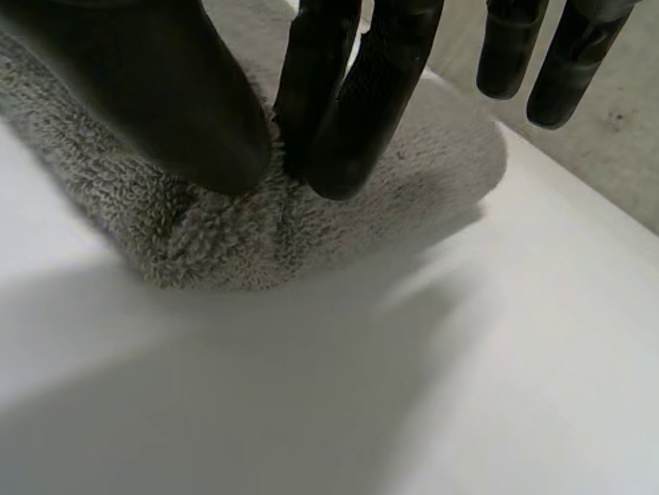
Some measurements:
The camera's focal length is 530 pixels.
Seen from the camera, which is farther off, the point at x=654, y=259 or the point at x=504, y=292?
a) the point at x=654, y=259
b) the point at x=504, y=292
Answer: a
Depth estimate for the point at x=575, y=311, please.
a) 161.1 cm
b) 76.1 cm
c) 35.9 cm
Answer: c
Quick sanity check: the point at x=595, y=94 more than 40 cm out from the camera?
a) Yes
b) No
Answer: a
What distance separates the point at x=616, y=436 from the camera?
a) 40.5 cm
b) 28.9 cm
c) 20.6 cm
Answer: b
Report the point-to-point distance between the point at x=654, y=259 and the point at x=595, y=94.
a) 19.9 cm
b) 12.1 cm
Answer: a
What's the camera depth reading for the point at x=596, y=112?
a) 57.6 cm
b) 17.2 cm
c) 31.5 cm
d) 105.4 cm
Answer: a
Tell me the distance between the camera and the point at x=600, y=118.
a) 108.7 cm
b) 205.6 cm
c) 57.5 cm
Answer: c
